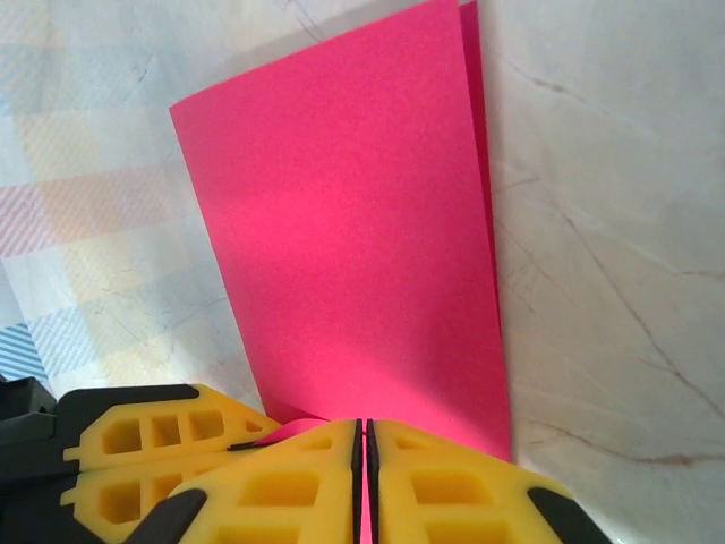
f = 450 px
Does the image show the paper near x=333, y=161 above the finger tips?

Yes.

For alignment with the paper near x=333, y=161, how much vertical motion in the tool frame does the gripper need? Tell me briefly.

2.0 inches up.

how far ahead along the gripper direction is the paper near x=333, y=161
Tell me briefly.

Around 1.1 inches to go.

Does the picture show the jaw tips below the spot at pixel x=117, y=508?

No.

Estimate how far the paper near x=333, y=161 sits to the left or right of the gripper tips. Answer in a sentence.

It's 0.3 inches to the left.

